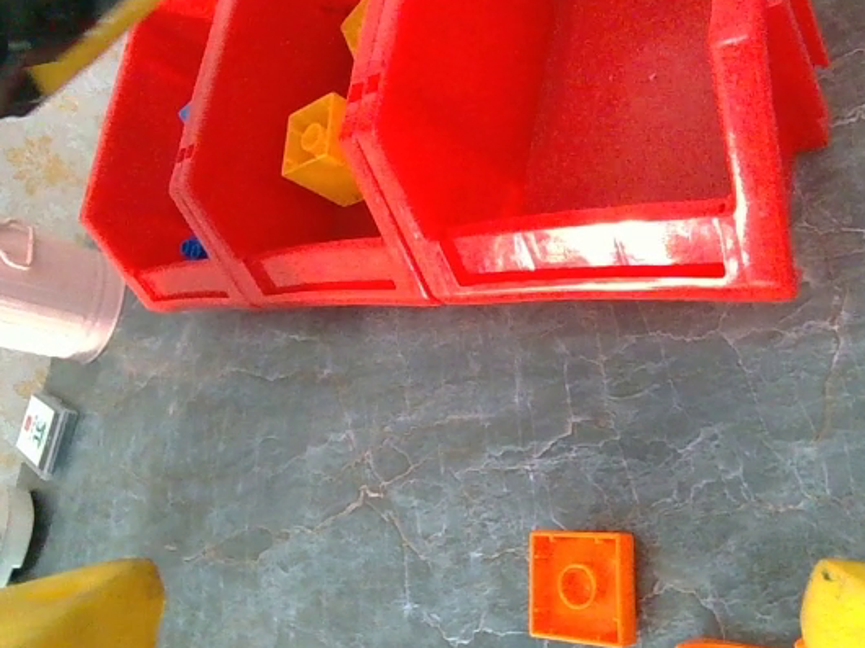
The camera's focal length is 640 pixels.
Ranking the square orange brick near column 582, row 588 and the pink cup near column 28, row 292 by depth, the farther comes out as the pink cup.
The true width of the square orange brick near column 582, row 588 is 3.3 cm.
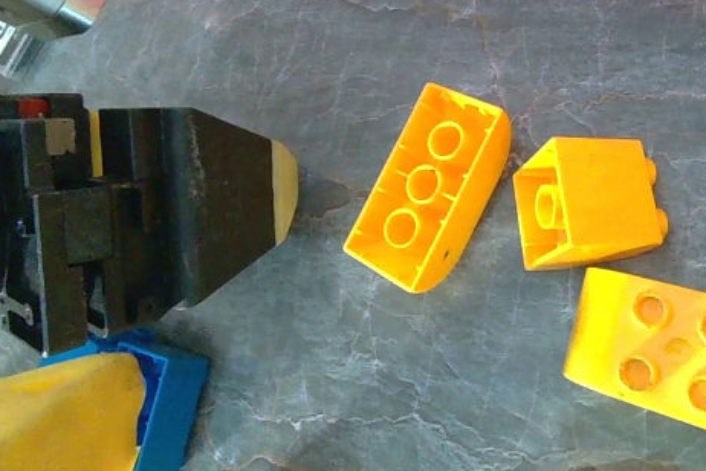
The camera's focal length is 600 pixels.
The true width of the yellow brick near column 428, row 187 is 3.7 cm.
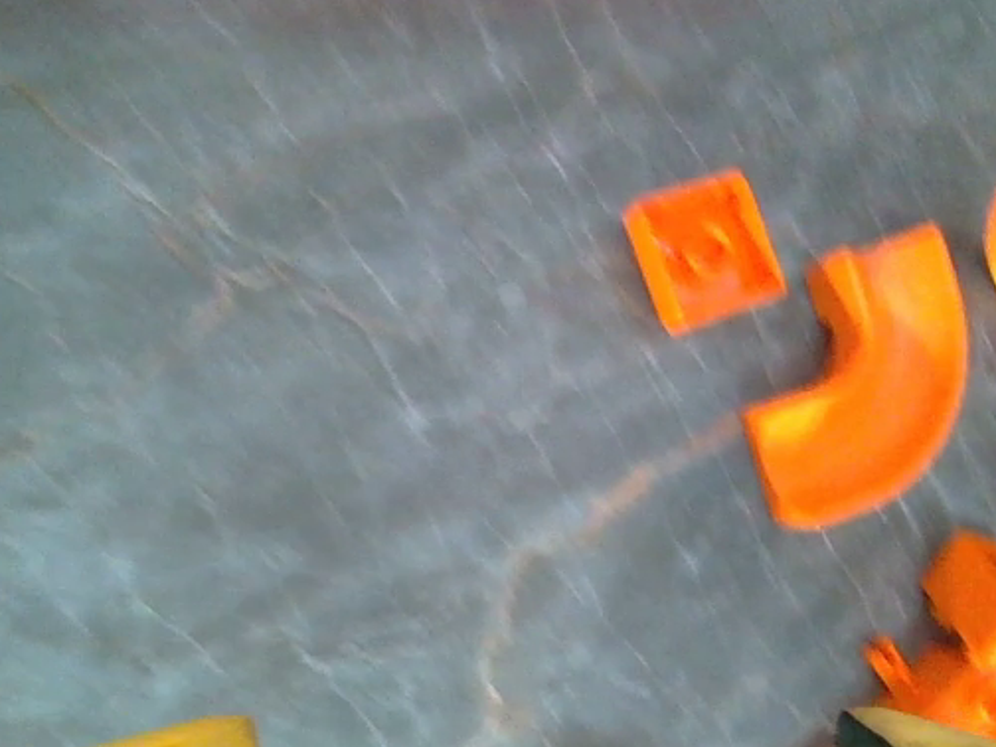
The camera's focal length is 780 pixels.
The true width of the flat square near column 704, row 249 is 3.4 cm.
